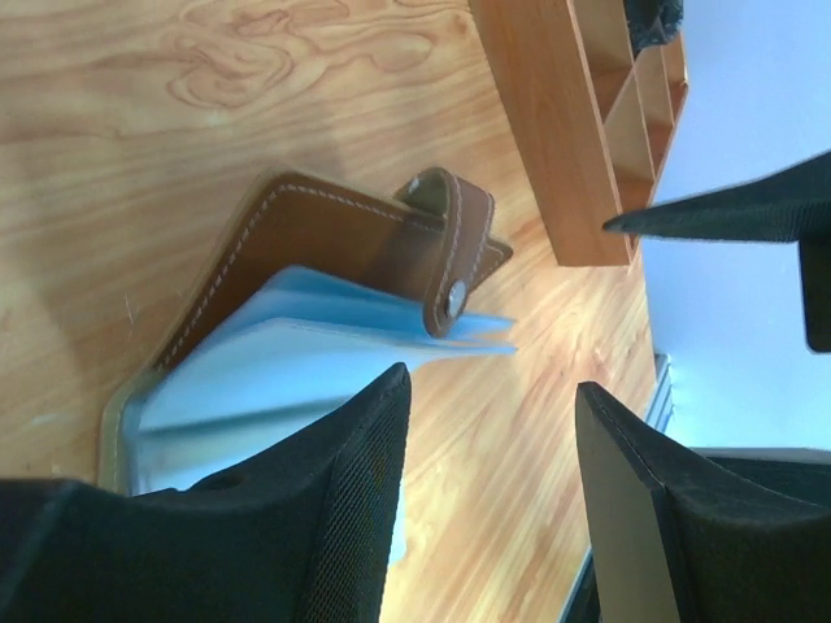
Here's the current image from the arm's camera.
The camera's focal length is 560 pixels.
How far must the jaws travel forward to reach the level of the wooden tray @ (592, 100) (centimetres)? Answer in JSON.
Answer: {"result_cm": 18.7}
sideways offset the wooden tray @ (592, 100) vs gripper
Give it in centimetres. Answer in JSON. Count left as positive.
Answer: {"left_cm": -4.5}
